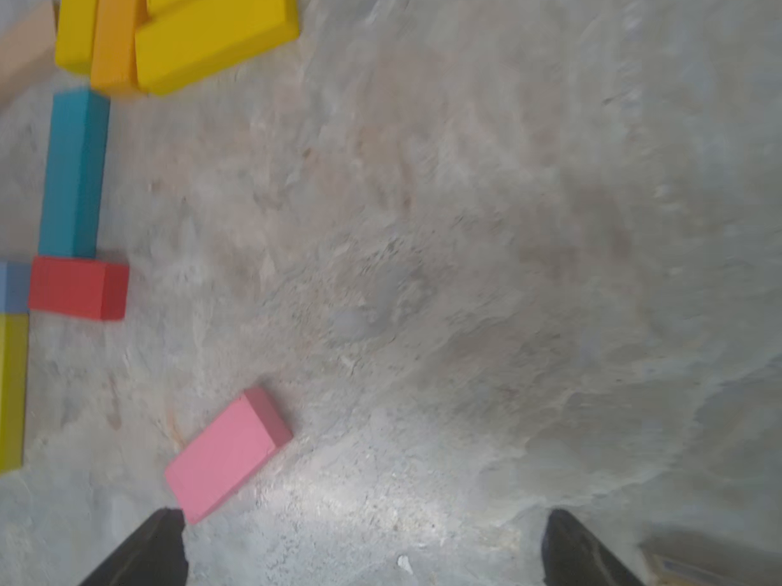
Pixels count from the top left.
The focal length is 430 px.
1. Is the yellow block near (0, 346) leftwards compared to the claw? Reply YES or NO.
YES
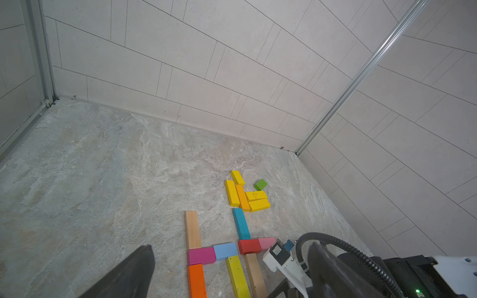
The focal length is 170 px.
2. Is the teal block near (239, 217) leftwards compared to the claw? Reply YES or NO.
NO
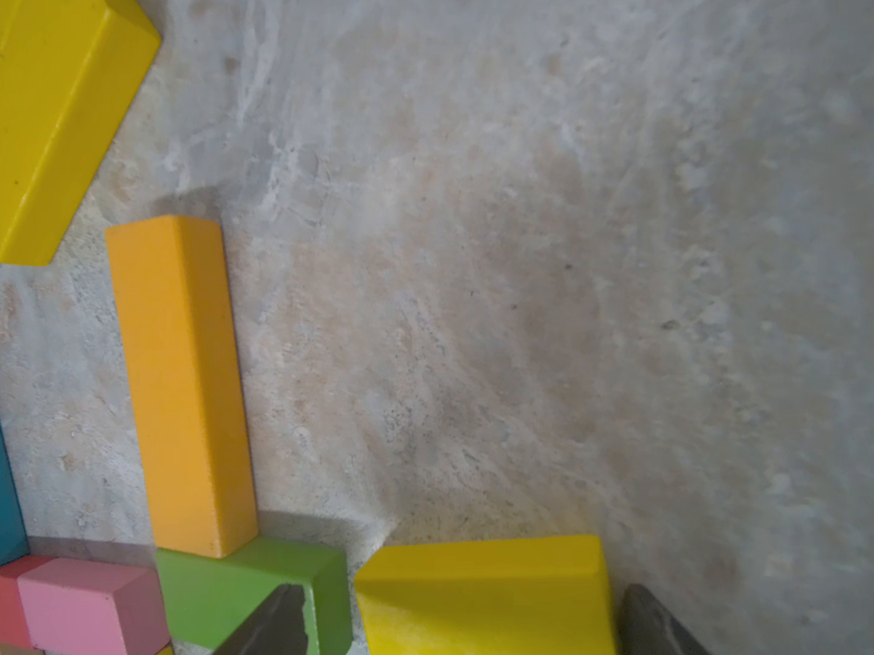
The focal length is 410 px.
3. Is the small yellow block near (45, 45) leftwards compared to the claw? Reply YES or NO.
YES
